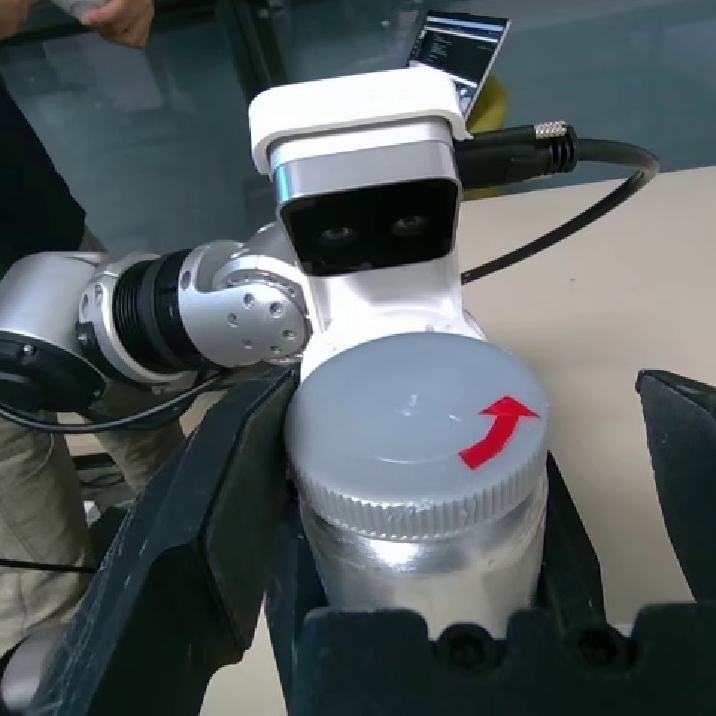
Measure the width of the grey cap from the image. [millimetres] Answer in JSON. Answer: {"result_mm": 49}
